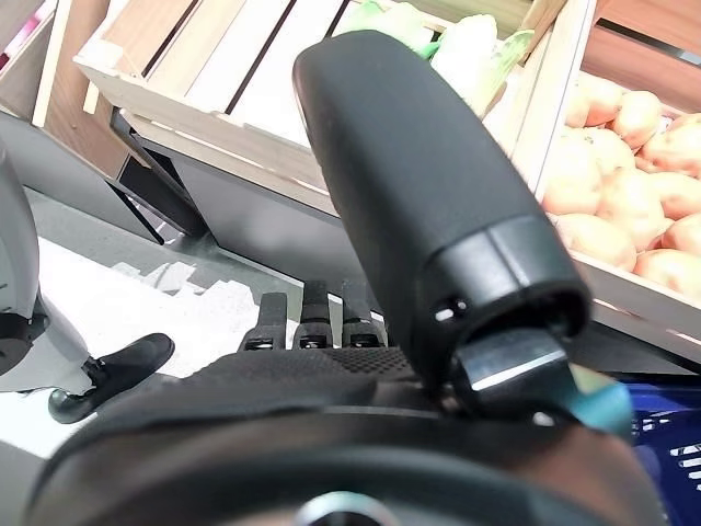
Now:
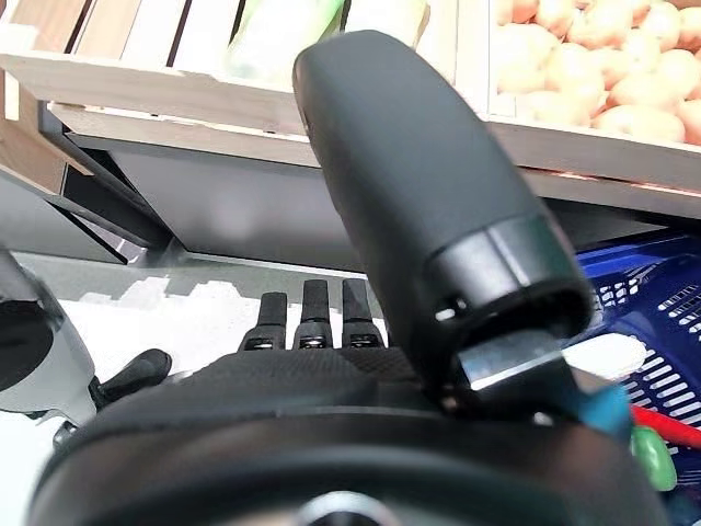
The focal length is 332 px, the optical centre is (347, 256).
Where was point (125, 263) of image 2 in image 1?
[161, 243]
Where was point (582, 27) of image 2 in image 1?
[660, 145]
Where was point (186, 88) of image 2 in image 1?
[242, 135]
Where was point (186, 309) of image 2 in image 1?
[203, 302]
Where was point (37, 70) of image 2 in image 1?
[116, 86]
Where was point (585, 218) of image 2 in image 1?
[612, 341]
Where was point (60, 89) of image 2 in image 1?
[133, 103]
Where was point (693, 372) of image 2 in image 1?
out of view
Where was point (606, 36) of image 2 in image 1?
[684, 160]
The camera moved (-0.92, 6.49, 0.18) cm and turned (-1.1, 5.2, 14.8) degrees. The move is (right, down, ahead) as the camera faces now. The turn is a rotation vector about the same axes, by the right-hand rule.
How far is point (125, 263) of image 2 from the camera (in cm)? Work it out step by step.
Same point in image 1: (161, 243)
Lens distortion: small
With the camera's turn undone = (161, 243) rotated by (1.1, -5.2, -14.8) degrees = (122, 290)
Parallax in y = 290 - 263 = 27 px
Pixels from centre = 290 - 256 = 34 px
Depth = (focal length × move down - pixels from centre × move ahead) / parallax = (332 × 6.49 - 34 × 0.18) / 27 = (2154.68 - 6.12) / 27 = 2148.56 / 27 = 79.6 cm
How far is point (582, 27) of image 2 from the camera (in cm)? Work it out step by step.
Same point in image 1: (660, 145)
Lens distortion: small
With the camera's turn undone = (660, 145) rotated by (1.1, -5.2, -14.8) degrees = (574, 78)
Parallax in y = 78 - 27 = 51 px
Pixels from centre = 78 - 256 = -178 px
Depth = (focal length × move down - pixels from centre × move ahead) / parallax = (332 × 6.49 - (-178) × 0.18) / 51 = (2154.68 - (-32.04)) / 51 = 2186.72 / 51 = 42.9 cm
